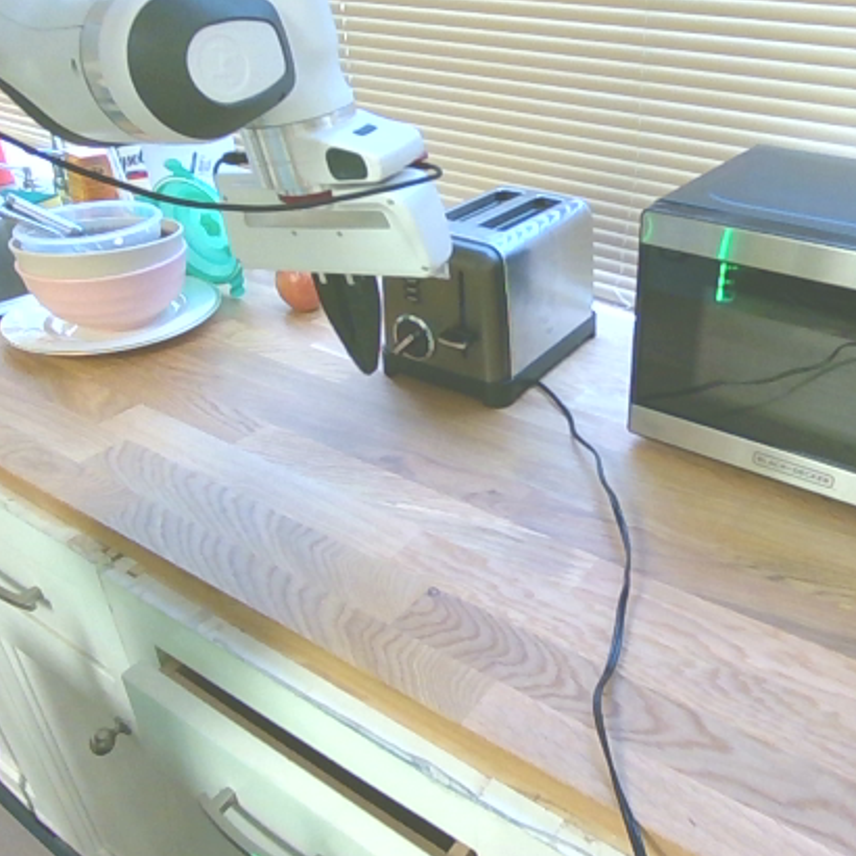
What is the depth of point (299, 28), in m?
0.552
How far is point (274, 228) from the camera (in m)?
0.658
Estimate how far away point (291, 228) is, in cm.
65.1
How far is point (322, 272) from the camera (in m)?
0.672
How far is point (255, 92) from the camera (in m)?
0.515
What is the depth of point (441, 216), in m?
0.622
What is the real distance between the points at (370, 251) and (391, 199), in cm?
5.7
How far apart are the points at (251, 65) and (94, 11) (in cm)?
9.0
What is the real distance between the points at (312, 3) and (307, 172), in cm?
11.0
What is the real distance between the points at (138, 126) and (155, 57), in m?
0.056
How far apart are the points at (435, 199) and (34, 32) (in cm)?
26.7
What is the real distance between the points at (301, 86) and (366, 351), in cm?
22.0
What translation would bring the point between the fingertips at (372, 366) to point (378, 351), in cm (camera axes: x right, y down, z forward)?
0.7, -1.2, -0.9
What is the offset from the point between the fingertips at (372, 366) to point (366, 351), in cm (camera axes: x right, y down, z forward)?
0.0, -1.2, -2.3
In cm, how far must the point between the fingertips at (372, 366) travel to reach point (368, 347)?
3.0
